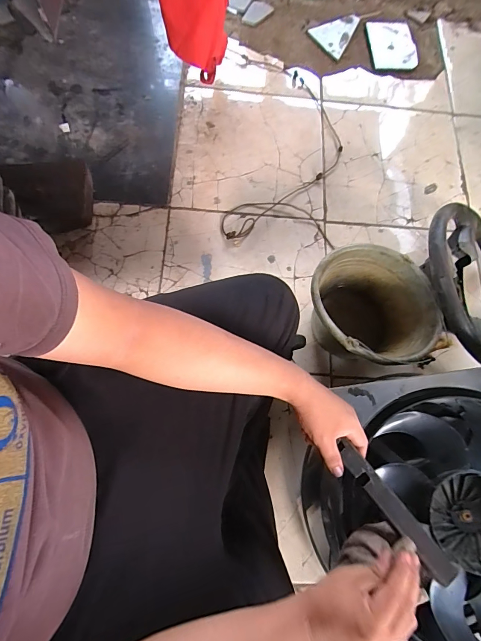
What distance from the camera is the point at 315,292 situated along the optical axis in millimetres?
637

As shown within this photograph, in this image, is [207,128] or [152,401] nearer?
[152,401]

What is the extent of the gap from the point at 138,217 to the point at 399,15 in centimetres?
91.8

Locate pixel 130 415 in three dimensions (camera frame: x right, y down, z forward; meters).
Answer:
(-0.138, 0.119, 0.431)

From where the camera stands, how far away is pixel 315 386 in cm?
47.1

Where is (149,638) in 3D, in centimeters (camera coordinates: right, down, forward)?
(-10.4, 36.4, 39.1)

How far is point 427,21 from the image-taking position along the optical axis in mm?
963

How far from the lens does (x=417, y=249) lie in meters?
0.850

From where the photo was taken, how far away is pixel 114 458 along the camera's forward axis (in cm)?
42.1

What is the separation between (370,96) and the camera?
3.018 ft

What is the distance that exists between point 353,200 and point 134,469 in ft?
2.574

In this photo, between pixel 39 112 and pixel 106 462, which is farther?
pixel 39 112

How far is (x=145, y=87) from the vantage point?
89.9 centimetres

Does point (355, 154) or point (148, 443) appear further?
point (355, 154)

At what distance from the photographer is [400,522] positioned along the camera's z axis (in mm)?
451

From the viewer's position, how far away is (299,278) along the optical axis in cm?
82.0

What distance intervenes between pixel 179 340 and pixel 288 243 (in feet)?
1.692

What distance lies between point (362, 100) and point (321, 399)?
862 millimetres

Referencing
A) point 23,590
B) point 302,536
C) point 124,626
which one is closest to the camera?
point 23,590

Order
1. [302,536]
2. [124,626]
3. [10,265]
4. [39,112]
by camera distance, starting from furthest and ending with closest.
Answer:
[39,112], [302,536], [124,626], [10,265]

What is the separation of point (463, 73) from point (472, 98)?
0.079 meters

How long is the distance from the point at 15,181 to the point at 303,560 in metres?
0.967

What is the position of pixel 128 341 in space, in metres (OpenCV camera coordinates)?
(-0.126, 0.023, 0.386)
